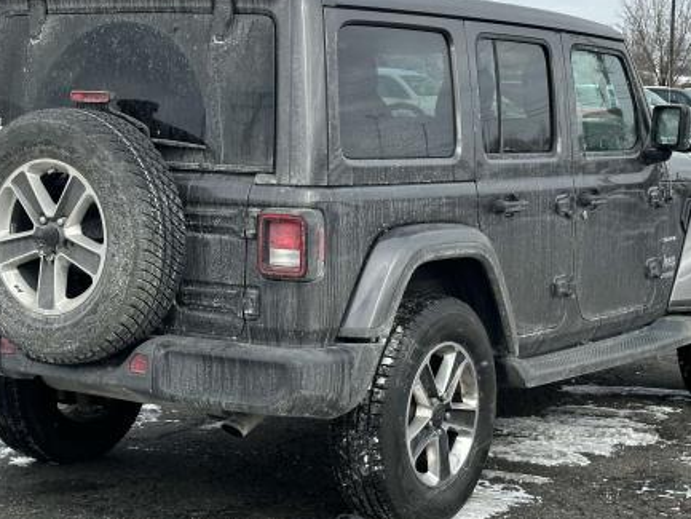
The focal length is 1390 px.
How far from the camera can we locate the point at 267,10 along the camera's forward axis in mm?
4680

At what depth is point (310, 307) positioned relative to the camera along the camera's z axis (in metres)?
4.54

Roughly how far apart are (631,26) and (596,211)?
75.7 meters

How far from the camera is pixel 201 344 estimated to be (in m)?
4.63

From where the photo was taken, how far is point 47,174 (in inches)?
187

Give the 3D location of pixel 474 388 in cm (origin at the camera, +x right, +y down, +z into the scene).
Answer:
(48, 48, 519)

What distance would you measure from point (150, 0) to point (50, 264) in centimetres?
101

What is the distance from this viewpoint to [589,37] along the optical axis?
6.37 meters

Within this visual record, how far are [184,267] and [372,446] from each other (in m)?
0.88

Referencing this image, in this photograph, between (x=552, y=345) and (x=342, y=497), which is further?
(x=552, y=345)

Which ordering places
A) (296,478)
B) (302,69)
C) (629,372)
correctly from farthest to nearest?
(629,372) > (296,478) > (302,69)

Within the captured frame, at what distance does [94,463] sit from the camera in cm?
594

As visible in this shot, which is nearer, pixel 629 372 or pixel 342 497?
pixel 342 497

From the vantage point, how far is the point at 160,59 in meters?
4.88

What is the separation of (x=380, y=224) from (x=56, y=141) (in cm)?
113

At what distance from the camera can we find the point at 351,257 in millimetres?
4646

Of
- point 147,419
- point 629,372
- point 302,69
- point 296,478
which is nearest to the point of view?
point 302,69

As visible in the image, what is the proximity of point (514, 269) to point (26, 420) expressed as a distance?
6.81 feet

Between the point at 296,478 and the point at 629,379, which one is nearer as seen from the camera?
the point at 296,478

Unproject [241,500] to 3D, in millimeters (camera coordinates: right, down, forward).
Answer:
(-405, 941, 5401)

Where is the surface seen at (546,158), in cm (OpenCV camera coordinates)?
(84, -42, 580)

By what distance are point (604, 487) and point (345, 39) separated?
2135 millimetres

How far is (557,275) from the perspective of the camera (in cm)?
584
